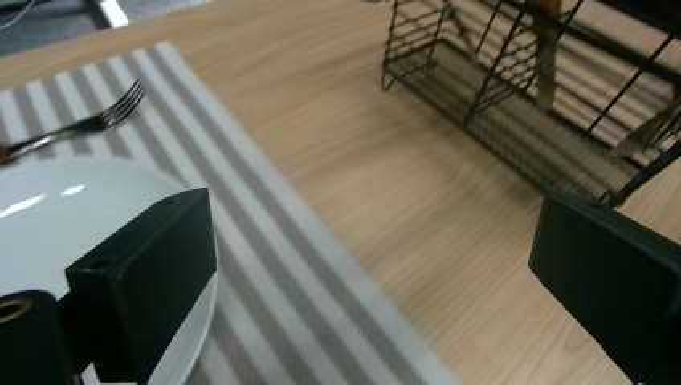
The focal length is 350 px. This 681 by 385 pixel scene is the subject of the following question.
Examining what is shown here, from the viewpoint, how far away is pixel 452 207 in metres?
0.26

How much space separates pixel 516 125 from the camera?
1.010ft

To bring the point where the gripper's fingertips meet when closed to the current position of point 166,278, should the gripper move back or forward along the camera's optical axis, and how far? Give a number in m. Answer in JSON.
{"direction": "back", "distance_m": 0.043}

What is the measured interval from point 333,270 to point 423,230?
0.07 metres

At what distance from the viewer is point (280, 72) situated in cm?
33.5

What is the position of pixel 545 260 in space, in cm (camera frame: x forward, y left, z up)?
(8.6, -5.0, -1.7)

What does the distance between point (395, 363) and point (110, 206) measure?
210 mm

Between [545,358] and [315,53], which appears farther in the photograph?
[315,53]

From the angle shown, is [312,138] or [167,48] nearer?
[312,138]

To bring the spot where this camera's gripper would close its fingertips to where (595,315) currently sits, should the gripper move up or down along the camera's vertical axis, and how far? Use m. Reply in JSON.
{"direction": "down", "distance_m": 0.018}

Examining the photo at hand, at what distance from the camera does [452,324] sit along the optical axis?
0.681 feet

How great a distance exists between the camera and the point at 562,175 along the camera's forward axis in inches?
10.90

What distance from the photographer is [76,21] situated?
4.426 ft

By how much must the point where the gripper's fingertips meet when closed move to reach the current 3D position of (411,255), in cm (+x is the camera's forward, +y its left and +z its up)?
(11.9, -3.8, -3.5)

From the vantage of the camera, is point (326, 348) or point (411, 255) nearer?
point (326, 348)

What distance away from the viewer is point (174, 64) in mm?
333

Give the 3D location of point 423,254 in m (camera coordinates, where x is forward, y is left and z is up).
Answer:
(0.233, -0.055, -0.041)

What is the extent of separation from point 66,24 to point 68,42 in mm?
1354

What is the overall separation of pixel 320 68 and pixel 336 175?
0.13m

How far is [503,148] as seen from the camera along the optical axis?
0.29 m

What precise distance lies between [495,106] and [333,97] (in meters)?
0.15

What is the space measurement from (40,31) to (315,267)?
65.85 inches

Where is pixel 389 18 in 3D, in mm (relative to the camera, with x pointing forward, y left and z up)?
(404, -57, 203)

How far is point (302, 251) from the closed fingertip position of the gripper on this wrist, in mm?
125

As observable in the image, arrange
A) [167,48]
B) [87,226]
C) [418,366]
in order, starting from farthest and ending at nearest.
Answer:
[167,48]
[87,226]
[418,366]

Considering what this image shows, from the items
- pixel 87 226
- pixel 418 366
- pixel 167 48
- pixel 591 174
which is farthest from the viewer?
pixel 167 48

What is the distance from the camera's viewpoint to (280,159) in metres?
0.27
